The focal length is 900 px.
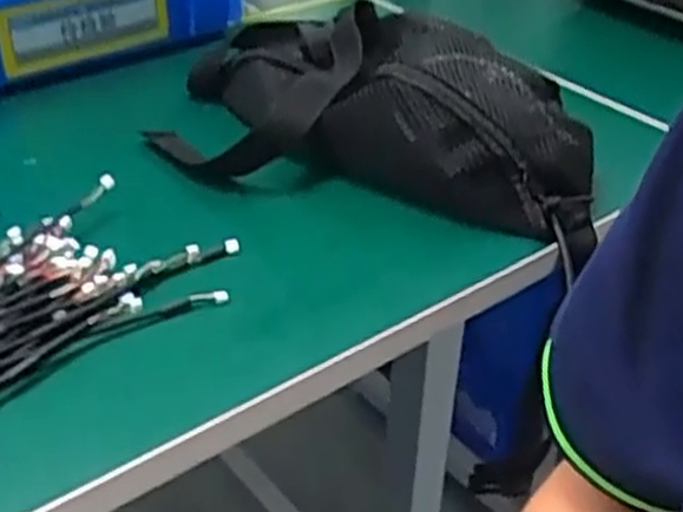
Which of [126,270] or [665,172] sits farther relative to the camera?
[126,270]

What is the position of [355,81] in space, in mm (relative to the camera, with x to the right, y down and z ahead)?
(9, -106, 552)

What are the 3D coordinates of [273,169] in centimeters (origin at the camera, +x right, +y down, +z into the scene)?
(-4.1, -5.2, 54.0)

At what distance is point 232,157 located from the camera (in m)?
0.536

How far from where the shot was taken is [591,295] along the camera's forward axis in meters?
0.345

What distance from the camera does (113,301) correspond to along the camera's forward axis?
442 mm

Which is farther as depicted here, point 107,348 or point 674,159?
point 107,348

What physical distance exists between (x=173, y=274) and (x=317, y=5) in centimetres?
38.8

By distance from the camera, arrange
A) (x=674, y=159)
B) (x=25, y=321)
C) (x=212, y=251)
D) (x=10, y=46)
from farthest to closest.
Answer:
(x=10, y=46) → (x=212, y=251) → (x=25, y=321) → (x=674, y=159)

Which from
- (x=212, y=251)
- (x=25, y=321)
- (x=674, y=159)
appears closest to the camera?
(x=674, y=159)

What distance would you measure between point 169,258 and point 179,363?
65mm

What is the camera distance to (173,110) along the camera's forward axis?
0.717 metres

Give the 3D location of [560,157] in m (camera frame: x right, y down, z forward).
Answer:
(0.126, -0.057, 0.514)

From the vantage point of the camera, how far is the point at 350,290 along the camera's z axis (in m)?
0.467

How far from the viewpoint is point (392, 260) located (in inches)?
18.98

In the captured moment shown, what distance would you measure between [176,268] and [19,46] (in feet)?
0.916

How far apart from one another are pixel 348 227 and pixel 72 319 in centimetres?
15.4

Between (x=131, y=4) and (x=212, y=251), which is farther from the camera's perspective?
(x=131, y=4)

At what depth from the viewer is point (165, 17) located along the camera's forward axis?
2.437 ft

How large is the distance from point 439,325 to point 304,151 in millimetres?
145

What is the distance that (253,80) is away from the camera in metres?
0.608

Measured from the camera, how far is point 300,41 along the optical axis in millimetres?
607

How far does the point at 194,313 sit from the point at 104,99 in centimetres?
29.7
